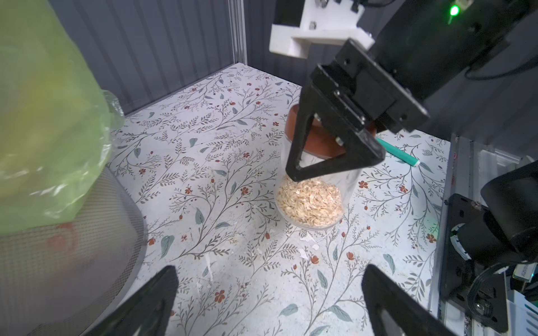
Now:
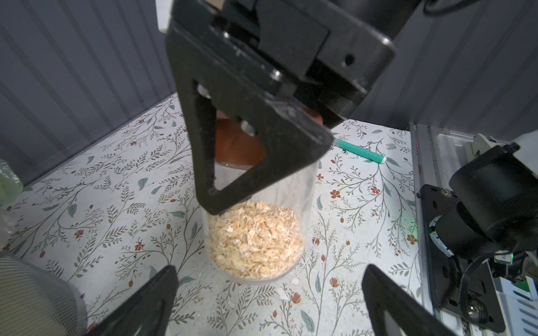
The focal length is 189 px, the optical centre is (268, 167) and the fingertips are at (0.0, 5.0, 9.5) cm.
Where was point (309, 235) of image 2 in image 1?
[345, 208]
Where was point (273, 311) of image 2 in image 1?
[293, 264]
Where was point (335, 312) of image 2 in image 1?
[347, 279]
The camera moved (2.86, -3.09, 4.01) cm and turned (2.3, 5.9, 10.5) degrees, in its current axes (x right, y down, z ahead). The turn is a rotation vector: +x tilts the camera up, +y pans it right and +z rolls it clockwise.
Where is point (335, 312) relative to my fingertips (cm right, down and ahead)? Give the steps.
Match in image 1: (347, 279)
Lens distortion: small
With the camera's turn undone = (347, 279) rotated by (-2.3, -5.9, -10.5) degrees = (346, 270)
Disparity in y = 270 − 312 = -42 px
Pixels from centre = 270 − 167 = 103 px
Depth = (focal length × move down − pixels from centre × move ahead) ÷ disparity = (189 × (-3.09) − 103 × 4.01) ÷ (-42) = (-584.01 − 413.03) ÷ (-42) = -997.04 ÷ (-42) = 23.7 cm
Right of the camera ≈ 8.4 cm
Down from the camera ≈ 17.1 cm
Offset = (right, down, depth) − fingertips = (8.4, 17.1, 23.7) − (0.0, 5.0, 9.5) = (8.4, 12.1, 14.2) cm
Would closing now pinch that exact spot? no
